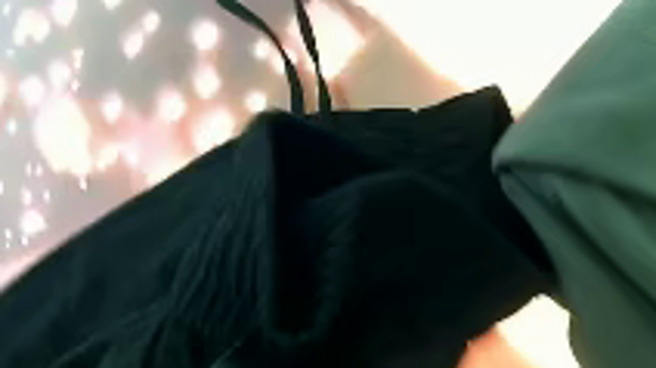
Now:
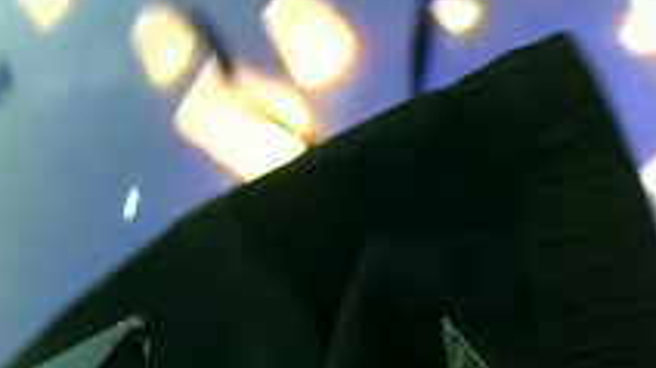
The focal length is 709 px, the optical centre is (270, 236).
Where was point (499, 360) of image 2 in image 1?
on the gripper
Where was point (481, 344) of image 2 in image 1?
on the gripper
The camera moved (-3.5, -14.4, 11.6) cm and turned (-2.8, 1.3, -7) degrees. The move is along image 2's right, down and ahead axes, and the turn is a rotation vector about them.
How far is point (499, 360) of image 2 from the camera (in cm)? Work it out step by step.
Same point in image 1: it moves with the camera, so can't triangulate
Depth by eye ≈ 16.6 cm
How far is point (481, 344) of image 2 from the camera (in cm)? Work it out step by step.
Same point in image 1: it moves with the camera, so can't triangulate
Depth by eye ≈ 17.6 cm
